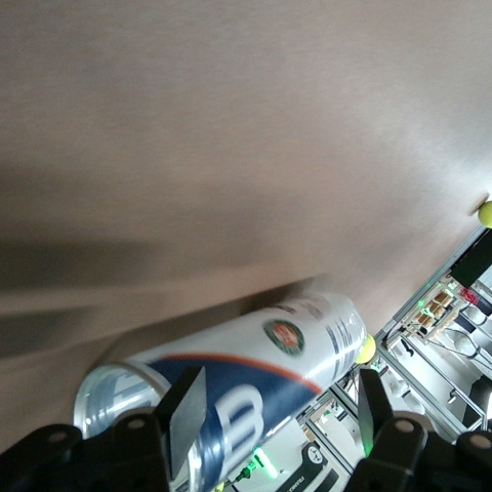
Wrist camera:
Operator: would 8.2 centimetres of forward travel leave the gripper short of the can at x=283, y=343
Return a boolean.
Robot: False
